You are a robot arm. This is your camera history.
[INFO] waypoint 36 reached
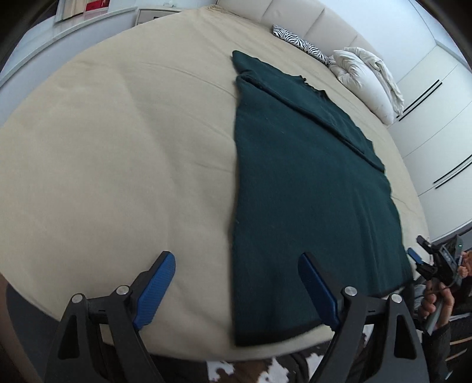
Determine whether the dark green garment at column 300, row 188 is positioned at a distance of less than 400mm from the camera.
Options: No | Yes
Yes
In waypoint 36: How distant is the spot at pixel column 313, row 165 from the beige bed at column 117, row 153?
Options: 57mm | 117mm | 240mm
240mm
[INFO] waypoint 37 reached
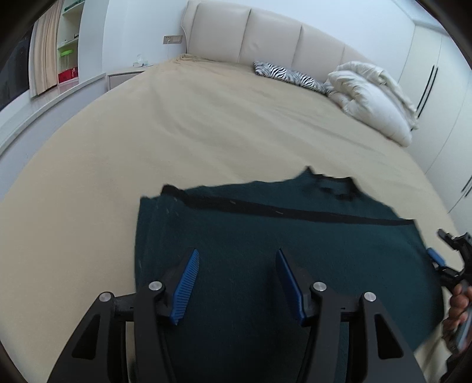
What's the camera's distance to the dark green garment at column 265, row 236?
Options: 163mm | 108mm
163mm
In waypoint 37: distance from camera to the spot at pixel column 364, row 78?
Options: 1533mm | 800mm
800mm
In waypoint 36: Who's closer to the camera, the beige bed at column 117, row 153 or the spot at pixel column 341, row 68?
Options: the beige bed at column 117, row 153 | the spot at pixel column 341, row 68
the beige bed at column 117, row 153
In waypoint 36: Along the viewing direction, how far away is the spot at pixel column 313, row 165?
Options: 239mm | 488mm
239mm
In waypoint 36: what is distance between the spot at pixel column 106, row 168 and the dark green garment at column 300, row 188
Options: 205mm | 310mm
205mm
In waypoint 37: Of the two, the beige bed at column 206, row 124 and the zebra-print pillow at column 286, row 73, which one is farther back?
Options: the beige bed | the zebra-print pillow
the zebra-print pillow
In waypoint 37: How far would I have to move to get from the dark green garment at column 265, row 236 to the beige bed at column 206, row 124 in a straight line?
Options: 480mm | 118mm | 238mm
238mm
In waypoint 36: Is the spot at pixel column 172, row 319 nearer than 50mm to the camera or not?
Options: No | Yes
No
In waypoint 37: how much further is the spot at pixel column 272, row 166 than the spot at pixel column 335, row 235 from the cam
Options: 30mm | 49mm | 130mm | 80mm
80mm
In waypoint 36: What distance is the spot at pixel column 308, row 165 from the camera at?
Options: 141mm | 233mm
233mm
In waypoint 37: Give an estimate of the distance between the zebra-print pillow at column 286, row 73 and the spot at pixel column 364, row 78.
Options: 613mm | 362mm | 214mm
613mm
